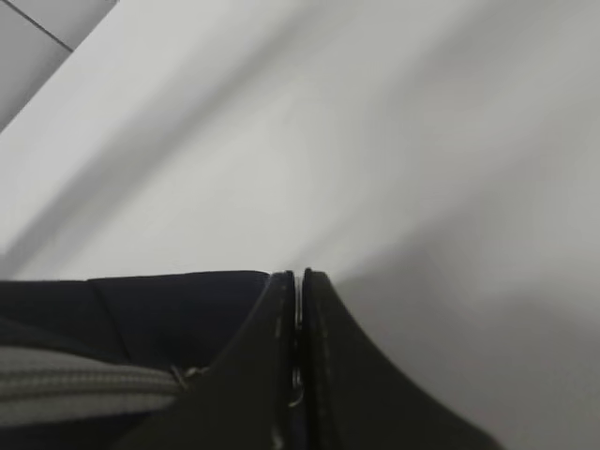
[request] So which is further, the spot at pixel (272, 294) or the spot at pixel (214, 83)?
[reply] The spot at pixel (214, 83).
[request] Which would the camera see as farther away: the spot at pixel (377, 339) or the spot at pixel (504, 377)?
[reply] The spot at pixel (377, 339).
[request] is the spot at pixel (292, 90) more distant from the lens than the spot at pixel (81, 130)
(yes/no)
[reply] No.
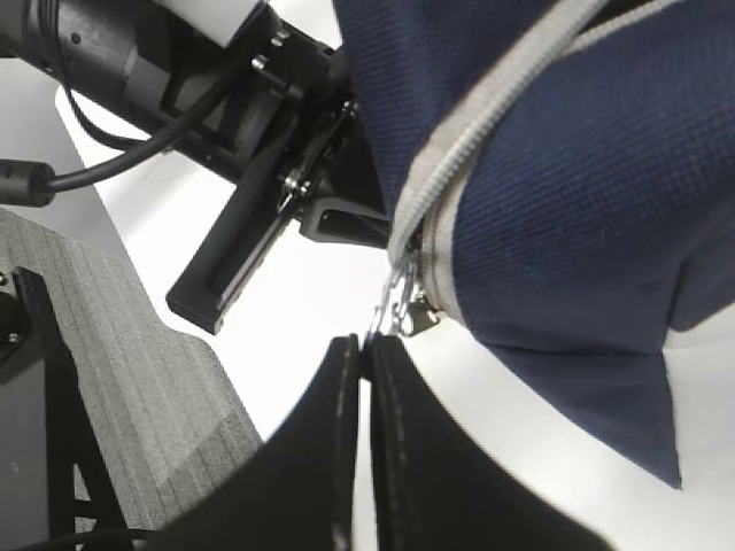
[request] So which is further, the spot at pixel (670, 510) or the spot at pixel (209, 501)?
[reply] The spot at pixel (670, 510).
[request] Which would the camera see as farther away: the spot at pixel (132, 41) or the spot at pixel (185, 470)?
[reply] The spot at pixel (185, 470).
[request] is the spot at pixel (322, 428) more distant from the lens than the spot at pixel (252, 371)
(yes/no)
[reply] No.
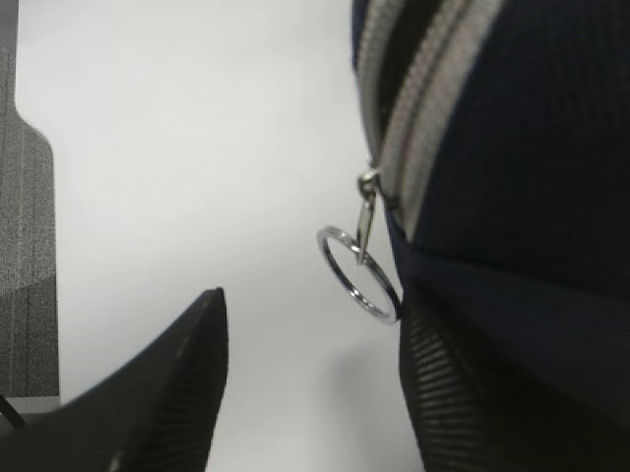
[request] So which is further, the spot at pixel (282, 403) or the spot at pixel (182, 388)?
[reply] The spot at pixel (282, 403).
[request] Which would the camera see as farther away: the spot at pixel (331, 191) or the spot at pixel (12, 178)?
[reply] The spot at pixel (12, 178).
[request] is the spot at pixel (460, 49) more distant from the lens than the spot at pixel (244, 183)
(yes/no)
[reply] No.
